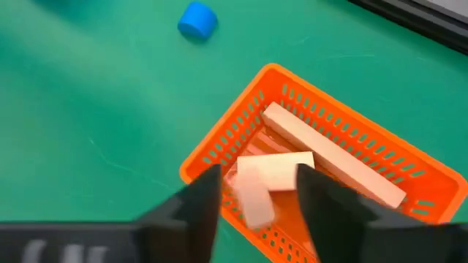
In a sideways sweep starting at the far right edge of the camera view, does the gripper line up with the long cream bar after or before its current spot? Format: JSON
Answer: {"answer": "before"}
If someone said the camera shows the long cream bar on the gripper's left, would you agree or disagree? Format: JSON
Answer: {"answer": "disagree"}
